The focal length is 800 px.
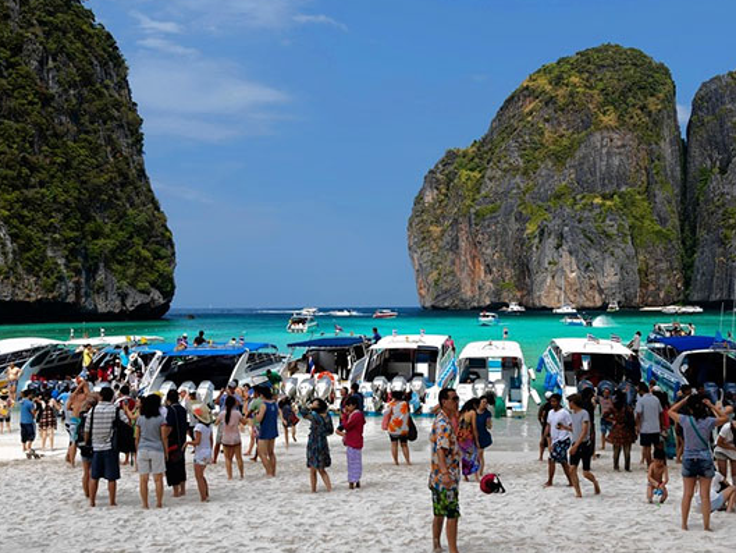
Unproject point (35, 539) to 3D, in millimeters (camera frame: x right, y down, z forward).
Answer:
(-4131, 3261, 10080)

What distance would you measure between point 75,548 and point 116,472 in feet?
6.48

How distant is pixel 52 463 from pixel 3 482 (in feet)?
7.07

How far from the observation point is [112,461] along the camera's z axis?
38.0ft

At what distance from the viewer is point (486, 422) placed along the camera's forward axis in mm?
14543

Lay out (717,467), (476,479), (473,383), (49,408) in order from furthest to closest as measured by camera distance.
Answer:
1. (473,383)
2. (49,408)
3. (476,479)
4. (717,467)

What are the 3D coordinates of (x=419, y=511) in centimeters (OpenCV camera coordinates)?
(72, 326, 1115)

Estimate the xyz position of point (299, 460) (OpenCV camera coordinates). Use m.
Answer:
(-1.39, 3.75, 16.46)

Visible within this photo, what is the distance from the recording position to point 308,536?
32.7ft

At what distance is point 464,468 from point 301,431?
415 inches

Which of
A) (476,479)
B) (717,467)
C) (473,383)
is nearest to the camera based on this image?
(717,467)

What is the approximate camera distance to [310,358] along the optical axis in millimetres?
29740

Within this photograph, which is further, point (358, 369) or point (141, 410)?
point (358, 369)

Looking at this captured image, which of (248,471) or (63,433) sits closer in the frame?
(248,471)

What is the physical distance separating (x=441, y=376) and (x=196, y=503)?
13.4 m

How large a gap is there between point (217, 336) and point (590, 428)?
194 ft

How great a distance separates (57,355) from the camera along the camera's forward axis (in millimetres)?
28742

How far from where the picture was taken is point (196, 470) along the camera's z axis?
12.3 m

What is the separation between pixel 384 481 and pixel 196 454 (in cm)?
328

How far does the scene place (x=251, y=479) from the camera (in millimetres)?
14026

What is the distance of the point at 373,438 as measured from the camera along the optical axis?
19932mm

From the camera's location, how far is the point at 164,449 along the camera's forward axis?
11.7 meters

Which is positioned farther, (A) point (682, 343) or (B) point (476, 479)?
(A) point (682, 343)
